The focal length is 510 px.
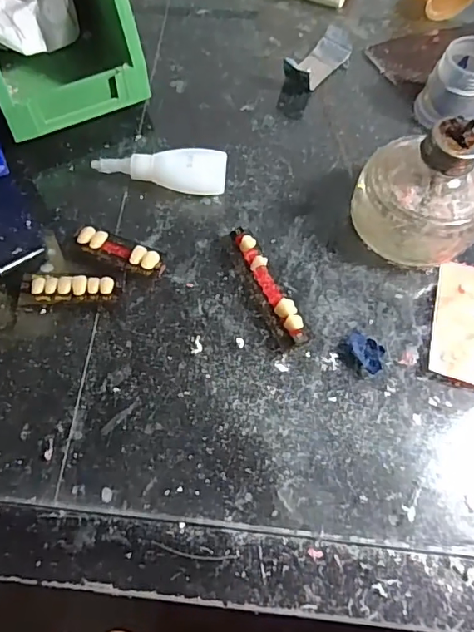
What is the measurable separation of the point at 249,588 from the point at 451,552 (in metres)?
0.10

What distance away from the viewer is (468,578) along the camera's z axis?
251 mm

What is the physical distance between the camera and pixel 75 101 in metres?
0.34

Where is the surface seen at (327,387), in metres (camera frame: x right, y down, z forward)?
(0.049, 0.039, 0.288)

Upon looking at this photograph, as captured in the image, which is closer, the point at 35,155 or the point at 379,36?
the point at 35,155

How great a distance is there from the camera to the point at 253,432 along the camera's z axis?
0.28 metres

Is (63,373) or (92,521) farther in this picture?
(63,373)

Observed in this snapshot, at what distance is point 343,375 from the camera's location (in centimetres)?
29.0

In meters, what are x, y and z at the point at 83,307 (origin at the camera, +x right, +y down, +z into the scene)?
(-0.090, -0.005, 0.295)

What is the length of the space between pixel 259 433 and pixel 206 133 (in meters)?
0.22

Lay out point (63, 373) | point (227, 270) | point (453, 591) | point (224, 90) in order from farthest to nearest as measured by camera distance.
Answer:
point (224, 90) → point (227, 270) → point (63, 373) → point (453, 591)

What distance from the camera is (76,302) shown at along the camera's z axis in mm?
294

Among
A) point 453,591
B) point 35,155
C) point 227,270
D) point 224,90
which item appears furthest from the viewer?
point 224,90

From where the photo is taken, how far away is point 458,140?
0.27 metres

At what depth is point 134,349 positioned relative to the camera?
289mm

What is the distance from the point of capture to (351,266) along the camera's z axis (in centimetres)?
31.9

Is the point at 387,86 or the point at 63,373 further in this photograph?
the point at 387,86

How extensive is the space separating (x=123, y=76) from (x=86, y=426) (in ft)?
0.75

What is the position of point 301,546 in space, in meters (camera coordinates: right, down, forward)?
(0.030, 0.109, 0.252)

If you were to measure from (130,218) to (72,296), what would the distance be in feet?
0.23

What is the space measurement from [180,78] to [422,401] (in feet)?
0.96

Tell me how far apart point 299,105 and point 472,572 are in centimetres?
31.3

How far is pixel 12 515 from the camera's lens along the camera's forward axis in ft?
0.82
